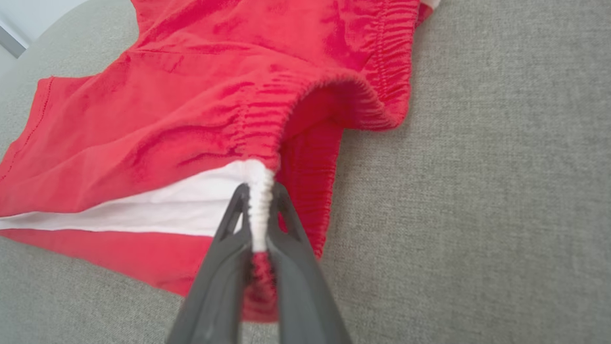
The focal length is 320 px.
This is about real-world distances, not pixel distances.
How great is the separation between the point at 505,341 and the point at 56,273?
0.733 feet

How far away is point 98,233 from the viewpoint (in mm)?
166

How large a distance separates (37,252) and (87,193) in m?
0.080

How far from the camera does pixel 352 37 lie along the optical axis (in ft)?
0.497

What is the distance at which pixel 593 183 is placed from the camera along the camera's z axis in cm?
11.2

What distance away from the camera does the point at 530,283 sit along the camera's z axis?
0.106 metres

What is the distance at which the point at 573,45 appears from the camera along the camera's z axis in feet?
0.443

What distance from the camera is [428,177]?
0.129 metres

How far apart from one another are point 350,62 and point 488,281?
10.5 centimetres

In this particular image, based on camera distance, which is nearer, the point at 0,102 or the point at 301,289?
the point at 301,289

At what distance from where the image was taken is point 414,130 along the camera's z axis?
0.139m

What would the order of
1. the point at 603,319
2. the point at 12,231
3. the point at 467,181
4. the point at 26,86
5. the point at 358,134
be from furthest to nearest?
the point at 26,86
the point at 12,231
the point at 358,134
the point at 467,181
the point at 603,319

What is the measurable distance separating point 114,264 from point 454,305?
0.509ft

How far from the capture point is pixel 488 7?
0.158m

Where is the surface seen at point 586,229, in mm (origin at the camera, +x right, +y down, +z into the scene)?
(87, 18, 108)

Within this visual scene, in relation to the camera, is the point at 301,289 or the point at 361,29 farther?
the point at 361,29

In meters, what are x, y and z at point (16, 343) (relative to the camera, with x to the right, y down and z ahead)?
(-0.177, 0.106, 0.177)

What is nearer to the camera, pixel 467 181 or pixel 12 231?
pixel 467 181

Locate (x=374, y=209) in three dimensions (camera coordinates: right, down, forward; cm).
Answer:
(2.7, 1.5, 13.0)

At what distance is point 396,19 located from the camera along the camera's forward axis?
14.2 cm

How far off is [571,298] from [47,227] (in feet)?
0.839

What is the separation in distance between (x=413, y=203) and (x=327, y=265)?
0.040 metres

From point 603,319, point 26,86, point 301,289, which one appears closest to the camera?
point 301,289
